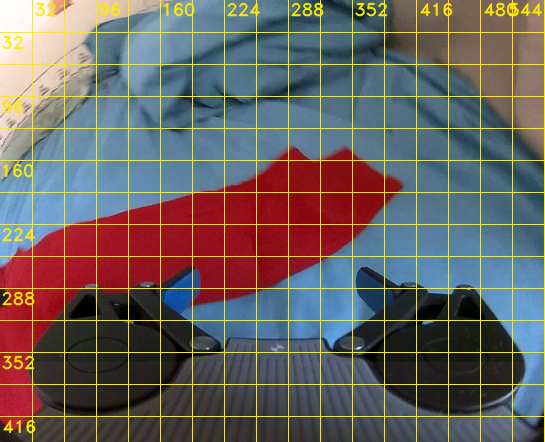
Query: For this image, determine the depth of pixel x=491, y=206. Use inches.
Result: 7.3 inches.
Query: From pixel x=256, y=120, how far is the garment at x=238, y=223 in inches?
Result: 6.3 inches.
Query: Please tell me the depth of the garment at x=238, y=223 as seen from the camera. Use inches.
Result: 8.8 inches.
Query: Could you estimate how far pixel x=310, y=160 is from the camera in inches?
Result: 9.7 inches.
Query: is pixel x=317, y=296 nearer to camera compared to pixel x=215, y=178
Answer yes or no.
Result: Yes.
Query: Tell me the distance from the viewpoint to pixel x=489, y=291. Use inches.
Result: 5.6 inches.
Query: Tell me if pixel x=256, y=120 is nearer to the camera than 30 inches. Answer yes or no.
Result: Yes.
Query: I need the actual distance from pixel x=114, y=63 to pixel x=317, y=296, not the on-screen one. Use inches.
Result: 51.3 inches.
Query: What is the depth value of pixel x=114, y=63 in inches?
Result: 33.4 inches.
